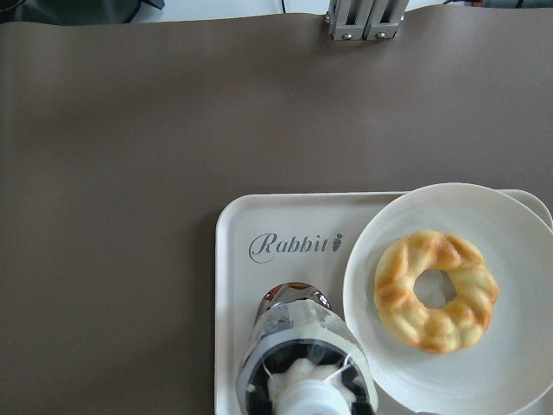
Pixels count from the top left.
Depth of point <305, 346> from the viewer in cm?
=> Approx. 17.5 cm.
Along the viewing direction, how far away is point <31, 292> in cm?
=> Approx. 37.2 cm.
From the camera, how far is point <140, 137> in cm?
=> Approx. 39.2 cm.
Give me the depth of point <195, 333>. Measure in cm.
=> Approx. 36.5 cm.
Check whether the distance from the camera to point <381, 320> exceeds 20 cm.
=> Yes.
